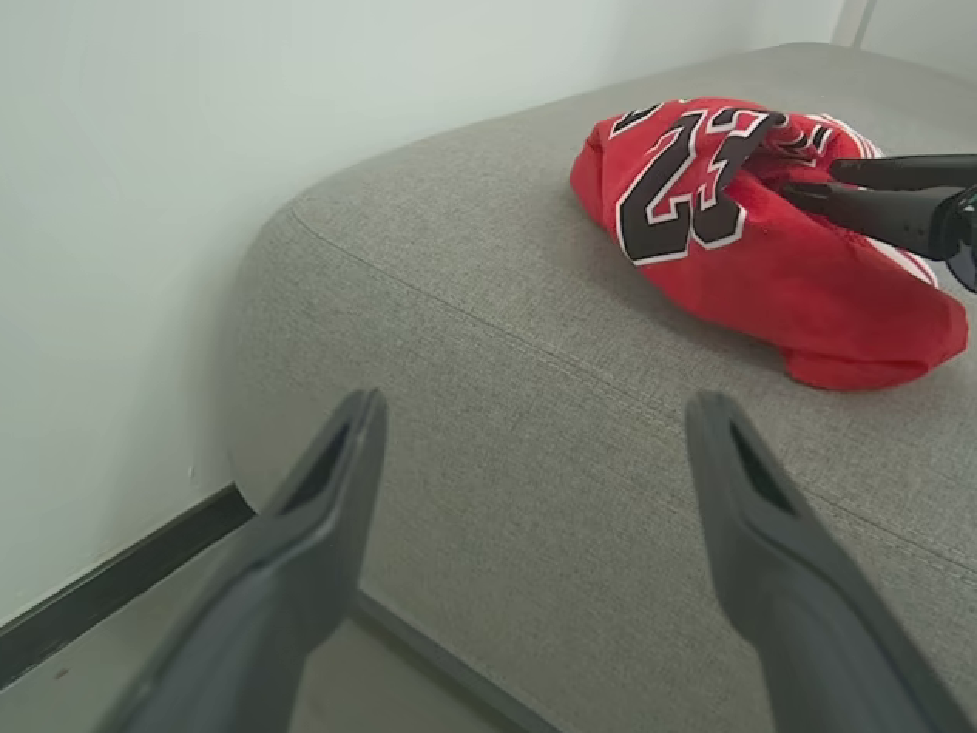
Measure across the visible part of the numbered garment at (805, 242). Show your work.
Real span ≈ 21.2 cm
Edge pixels: (608, 119), (965, 342)
Apparent span = √((965 − 608)² + (342 − 119)²) = 421 px
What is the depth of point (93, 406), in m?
0.490
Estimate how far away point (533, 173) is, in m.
0.503
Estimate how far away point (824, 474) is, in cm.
34.5
